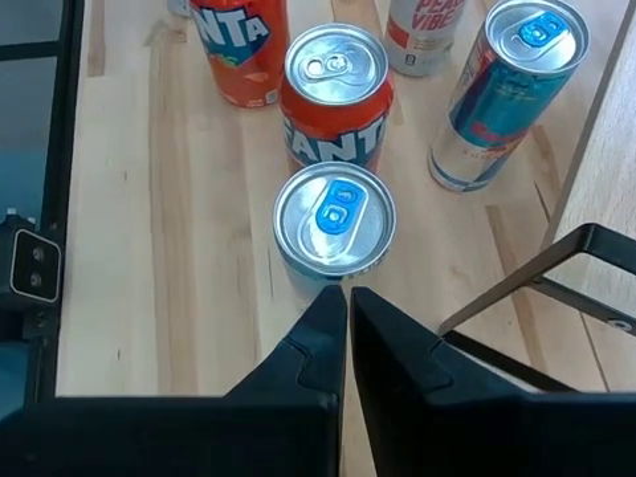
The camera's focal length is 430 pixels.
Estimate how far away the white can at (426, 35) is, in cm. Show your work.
True size: about 5.2 cm
Edge pixels: (387, 27), (452, 41)
Size in pixels = sqrt((452 - 387)^2 + (41 - 27)^2) = 66 px
Distance = focal length * true size / size in pixels = 430 * 5.2 / 66 = 33.9 cm
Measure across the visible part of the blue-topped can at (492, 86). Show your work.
True size: about 4.8 cm
Edge pixels: (465, 67), (537, 117)
Size in pixels = sqrt((537 - 465)^2 + (117 - 67)^2) = 88 px
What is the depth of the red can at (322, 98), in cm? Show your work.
True size: about 5.8 cm
Edge pixels: (281, 98), (391, 98)
Size in pixels = 391 - 281 = 110 px
Distance = focal length * true size / size in pixels = 430 * 5.8 / 110 = 22.7 cm
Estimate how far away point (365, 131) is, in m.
0.232
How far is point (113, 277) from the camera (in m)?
0.314
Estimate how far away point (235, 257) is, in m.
0.317
